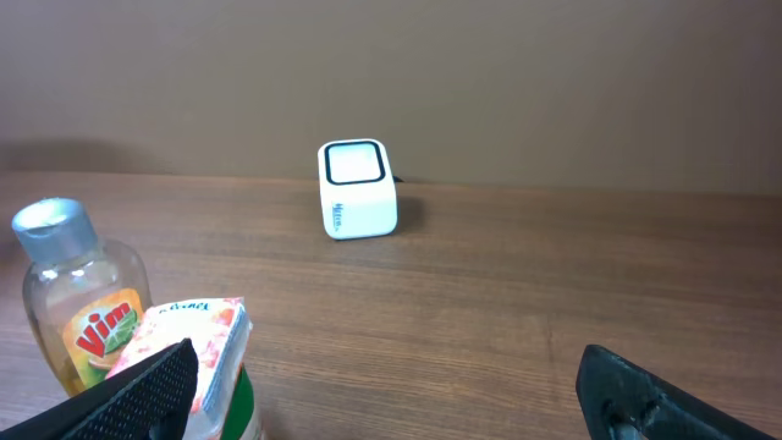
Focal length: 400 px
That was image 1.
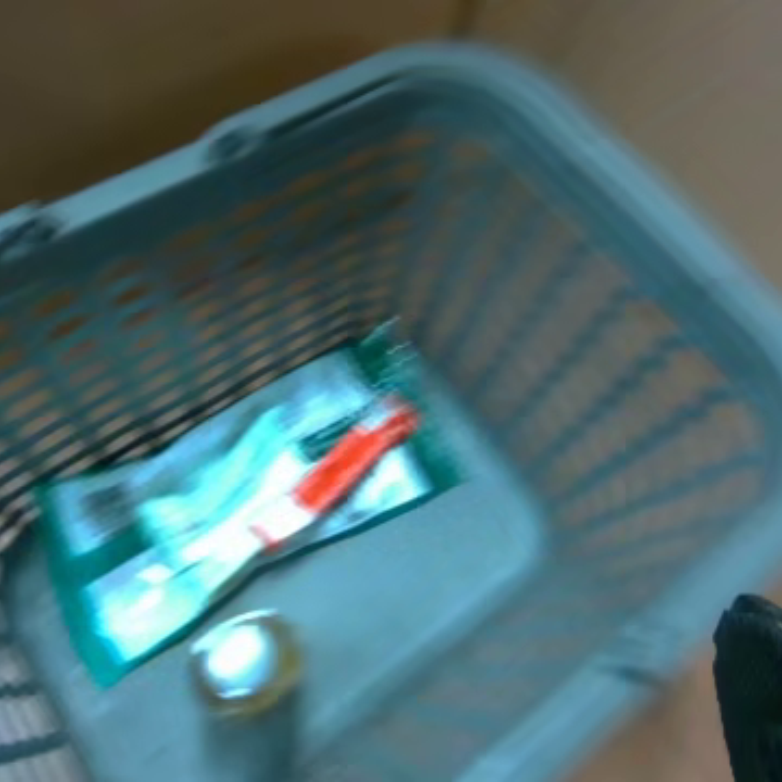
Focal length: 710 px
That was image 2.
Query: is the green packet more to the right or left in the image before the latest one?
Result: Left
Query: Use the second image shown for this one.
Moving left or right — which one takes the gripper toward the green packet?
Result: Left
